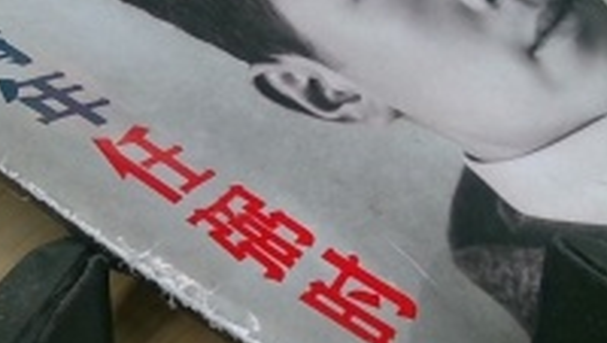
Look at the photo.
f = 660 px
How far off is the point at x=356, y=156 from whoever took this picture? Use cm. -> The depth is 11.5 cm.
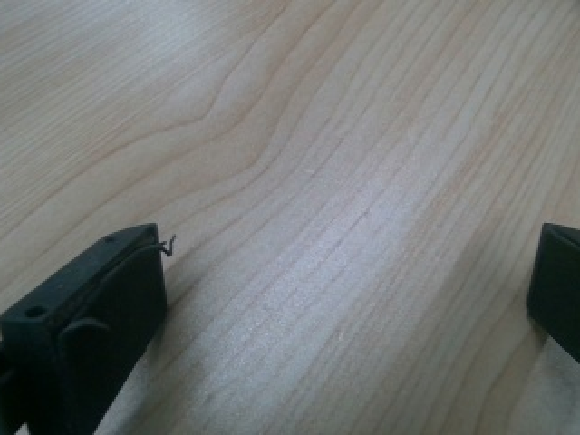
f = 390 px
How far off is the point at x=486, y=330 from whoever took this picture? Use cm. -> The depth is 9.3 cm.
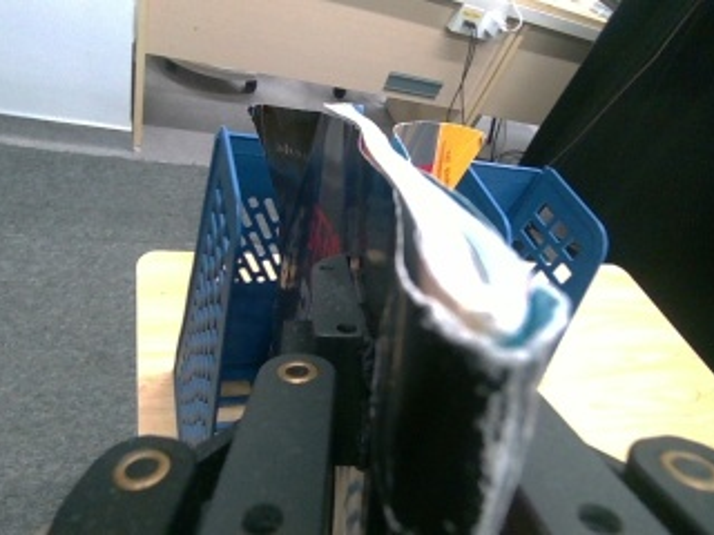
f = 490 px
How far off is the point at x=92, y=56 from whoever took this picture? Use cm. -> The depth is 129.9 cm.
